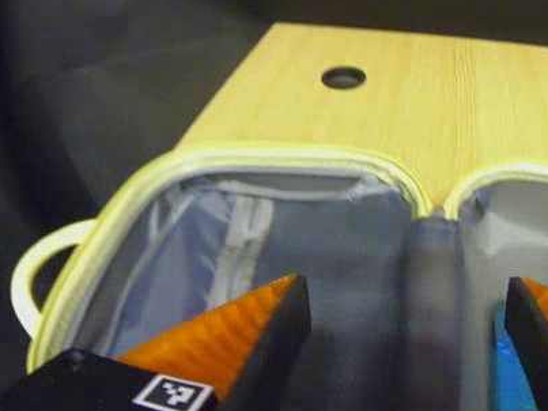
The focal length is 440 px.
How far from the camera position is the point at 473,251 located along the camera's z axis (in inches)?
12.92

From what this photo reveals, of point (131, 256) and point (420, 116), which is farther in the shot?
point (420, 116)

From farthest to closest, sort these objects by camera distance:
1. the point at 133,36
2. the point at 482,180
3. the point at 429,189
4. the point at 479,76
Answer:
1. the point at 133,36
2. the point at 479,76
3. the point at 429,189
4. the point at 482,180

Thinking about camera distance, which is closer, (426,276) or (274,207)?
(426,276)

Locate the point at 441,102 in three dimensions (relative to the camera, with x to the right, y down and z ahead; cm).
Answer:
(20.0, -13.8, 48.1)

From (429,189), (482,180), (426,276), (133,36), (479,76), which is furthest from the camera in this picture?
(133,36)

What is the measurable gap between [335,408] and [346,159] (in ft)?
0.691

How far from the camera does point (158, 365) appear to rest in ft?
0.344

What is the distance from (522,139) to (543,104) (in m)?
0.085

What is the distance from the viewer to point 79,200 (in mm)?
859

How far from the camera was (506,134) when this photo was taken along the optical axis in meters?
0.427

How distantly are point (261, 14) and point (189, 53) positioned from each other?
0.156 metres

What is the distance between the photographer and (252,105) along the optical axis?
523mm

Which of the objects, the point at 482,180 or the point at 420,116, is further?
the point at 420,116

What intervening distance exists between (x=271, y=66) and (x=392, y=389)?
49.3 cm

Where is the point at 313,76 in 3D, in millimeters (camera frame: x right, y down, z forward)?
(49, -192, 552)

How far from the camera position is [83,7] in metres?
0.628

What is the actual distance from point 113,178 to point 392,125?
595 millimetres

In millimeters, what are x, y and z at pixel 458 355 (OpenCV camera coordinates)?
(92, 100, 215)

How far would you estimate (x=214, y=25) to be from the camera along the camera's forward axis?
66.2 centimetres

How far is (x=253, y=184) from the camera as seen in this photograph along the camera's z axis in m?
0.362

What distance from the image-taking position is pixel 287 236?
13.16 inches

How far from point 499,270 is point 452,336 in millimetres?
123
